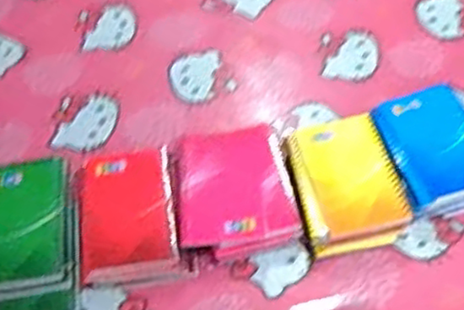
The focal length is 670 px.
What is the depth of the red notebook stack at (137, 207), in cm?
66.3
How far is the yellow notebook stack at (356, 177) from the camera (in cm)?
68.5
